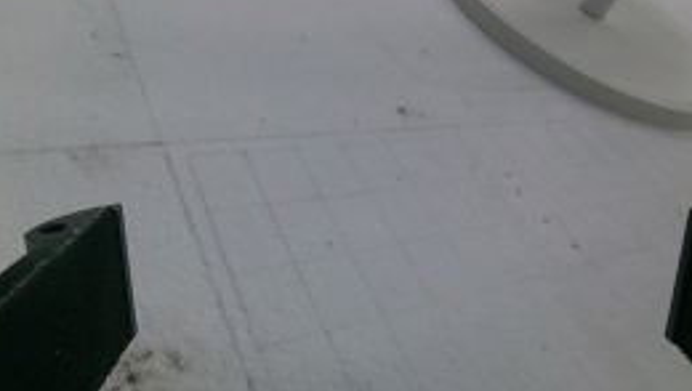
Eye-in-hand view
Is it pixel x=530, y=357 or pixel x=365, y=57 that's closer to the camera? Pixel x=530, y=357
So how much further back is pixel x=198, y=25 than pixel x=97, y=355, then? 0.165 meters
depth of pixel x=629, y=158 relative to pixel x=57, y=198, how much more 0.134 meters
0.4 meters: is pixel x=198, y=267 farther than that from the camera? No
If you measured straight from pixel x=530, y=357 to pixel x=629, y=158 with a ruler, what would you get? 0.160 meters
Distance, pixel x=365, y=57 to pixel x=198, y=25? 0.078 meters
